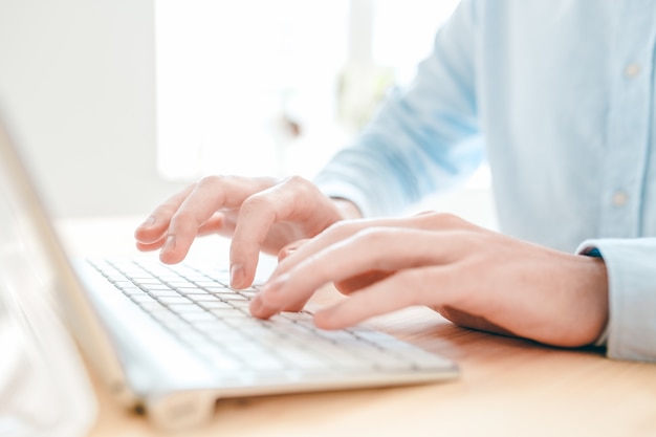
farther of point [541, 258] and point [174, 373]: Point [541, 258]
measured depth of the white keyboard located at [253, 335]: 535 millimetres
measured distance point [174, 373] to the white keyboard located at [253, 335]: 74 millimetres
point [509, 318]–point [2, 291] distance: 268 millimetres
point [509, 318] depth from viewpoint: 593 millimetres
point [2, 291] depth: 581 millimetres
